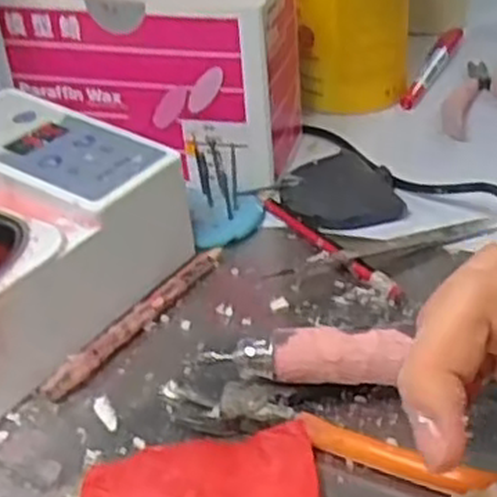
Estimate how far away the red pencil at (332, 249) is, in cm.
40.9
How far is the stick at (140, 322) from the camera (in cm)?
36.2
